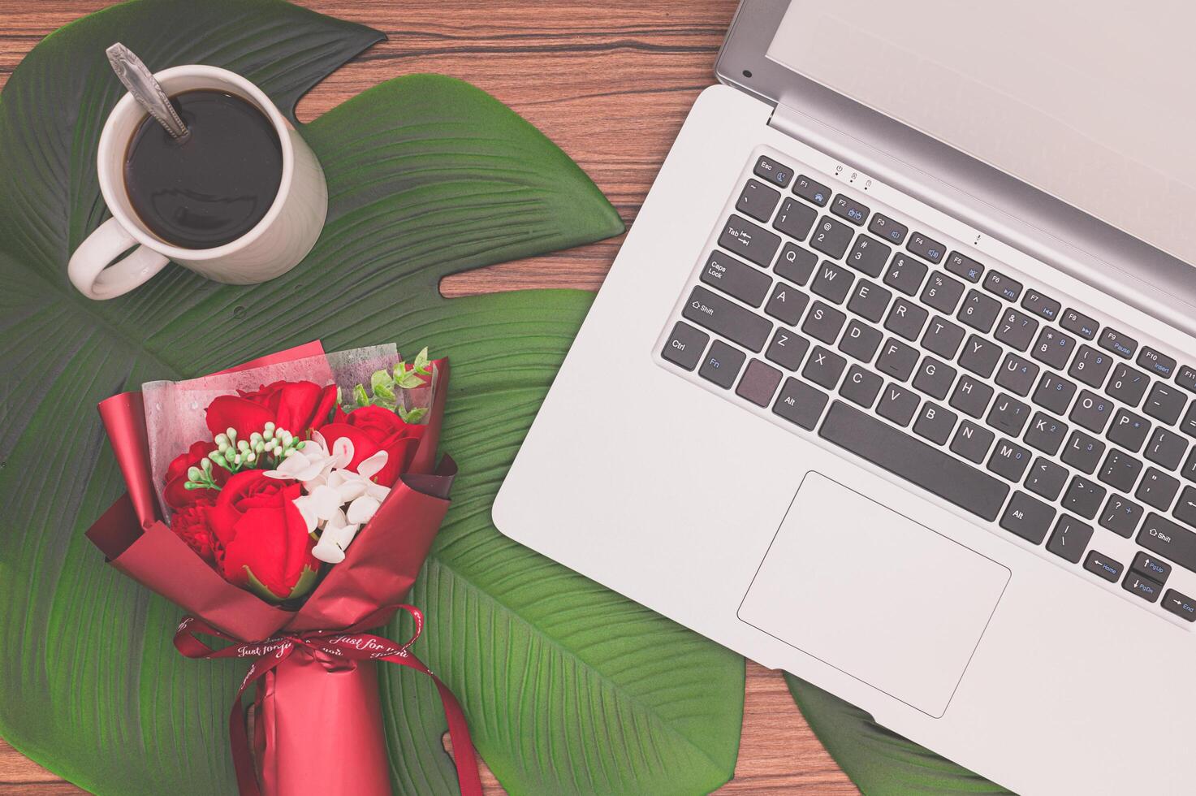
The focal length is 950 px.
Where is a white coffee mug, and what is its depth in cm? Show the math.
Position in the image: (215, 261)
Edge pixels: (72, 257), (321, 170)
Span in pixels = √((321 - 72)² + (257 - 170)²) = 264 px
Real span ≈ 11.2 cm
Depth = focal length · real span / span in pixels = 950 · 11.2 / 264 = 40.3 cm
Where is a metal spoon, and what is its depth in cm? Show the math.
Position in the image: (144, 88)
Edge pixels: (111, 45), (184, 136)
Span in pixels = √((184 - 111)² + (136 - 45)²) = 117 px
Real span ≈ 4.7 cm
Depth = focal length · real span / span in pixels = 950 · 4.7 / 117 = 38.2 cm
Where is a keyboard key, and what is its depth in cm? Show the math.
Position in the image: (915, 461)
Edge pixels: (826, 416), (1001, 504)
Span in pixels = √((1001 - 826)² + (504 - 416)²) = 196 px
Real span ≈ 9.0 cm
Depth = focal length · real span / span in pixels = 950 · 9.0 / 196 = 43.6 cm
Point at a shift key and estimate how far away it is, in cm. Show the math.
Position in the image: (726, 318)
Edge pixels: (687, 300), (766, 339)
Span in pixels = √((766 - 687)² + (339 - 300)²) = 88 px
Real span ≈ 4.1 cm
Depth = focal length · real span / span in pixels = 950 · 4.1 / 88 = 44.3 cm
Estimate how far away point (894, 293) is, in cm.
43.9
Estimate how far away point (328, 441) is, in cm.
40.0
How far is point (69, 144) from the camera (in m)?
0.460
